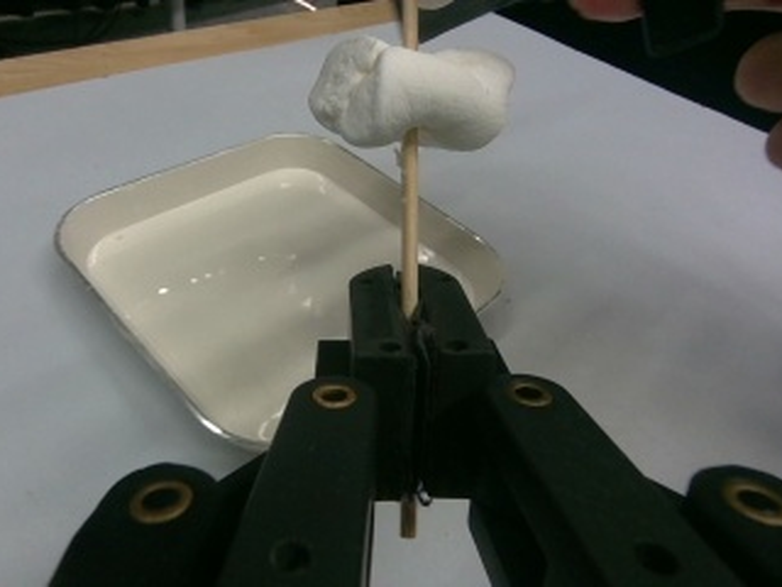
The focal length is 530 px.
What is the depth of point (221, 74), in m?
0.37
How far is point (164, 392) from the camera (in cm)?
19.0
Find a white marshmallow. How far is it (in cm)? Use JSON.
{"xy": [389, 89], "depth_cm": 10.1}
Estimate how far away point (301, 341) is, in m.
0.21
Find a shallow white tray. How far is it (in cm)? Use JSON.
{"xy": [218, 250], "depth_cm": 24.3}
